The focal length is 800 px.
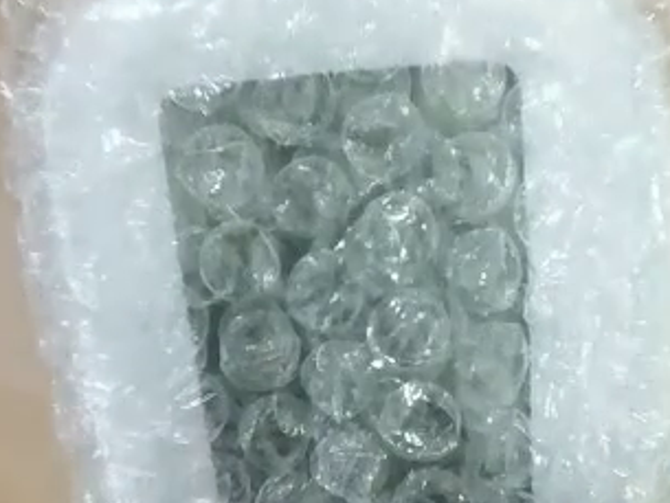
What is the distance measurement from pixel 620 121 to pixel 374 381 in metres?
0.04

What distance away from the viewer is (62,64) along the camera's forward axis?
3.13 inches

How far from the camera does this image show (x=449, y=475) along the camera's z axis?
8.9 cm

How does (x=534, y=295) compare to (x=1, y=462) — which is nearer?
(x=534, y=295)

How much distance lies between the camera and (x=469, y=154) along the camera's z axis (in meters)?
0.08

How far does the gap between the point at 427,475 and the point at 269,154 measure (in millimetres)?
40

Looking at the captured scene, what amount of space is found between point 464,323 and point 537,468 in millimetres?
21

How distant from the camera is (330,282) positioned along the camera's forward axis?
0.275 feet

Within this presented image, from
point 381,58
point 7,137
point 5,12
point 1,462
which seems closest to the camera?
point 381,58

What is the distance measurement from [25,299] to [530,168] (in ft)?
1.23

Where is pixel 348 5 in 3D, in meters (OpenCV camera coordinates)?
(0.001, -0.025, 0.079)

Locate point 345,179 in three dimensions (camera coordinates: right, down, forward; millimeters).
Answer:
(1, -7, 82)

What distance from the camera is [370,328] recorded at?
85 millimetres

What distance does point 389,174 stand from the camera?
0.269ft

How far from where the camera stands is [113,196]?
0.08 meters

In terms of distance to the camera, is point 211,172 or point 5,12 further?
point 5,12

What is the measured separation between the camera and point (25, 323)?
0.41 metres
